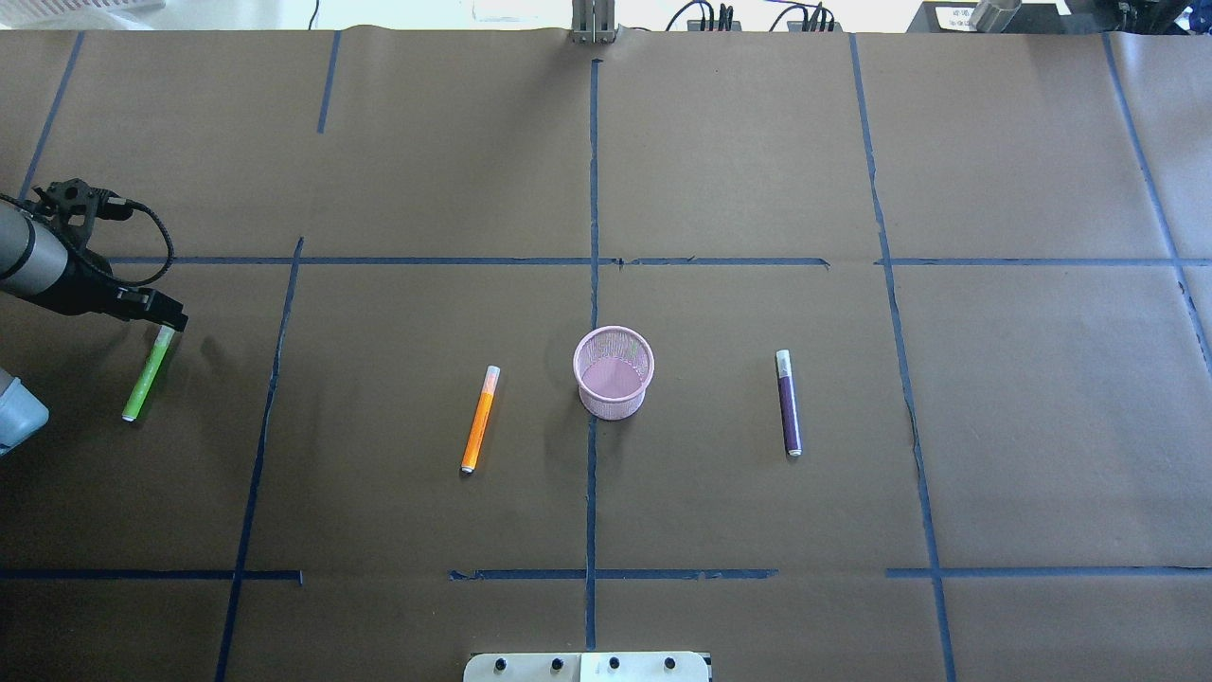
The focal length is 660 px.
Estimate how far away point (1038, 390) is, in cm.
84.0
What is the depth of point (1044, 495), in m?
0.795
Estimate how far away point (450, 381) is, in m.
0.837
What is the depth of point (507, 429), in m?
0.817
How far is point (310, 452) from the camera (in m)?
0.801
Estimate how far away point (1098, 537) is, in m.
0.783
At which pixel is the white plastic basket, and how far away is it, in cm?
(38, 8), 112.9 cm
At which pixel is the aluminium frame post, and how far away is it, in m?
(594, 21), 0.989 m
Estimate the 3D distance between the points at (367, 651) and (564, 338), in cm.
42.3
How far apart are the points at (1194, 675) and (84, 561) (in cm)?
125.2
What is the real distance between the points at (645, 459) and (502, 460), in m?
0.173
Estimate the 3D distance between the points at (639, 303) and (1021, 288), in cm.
51.4
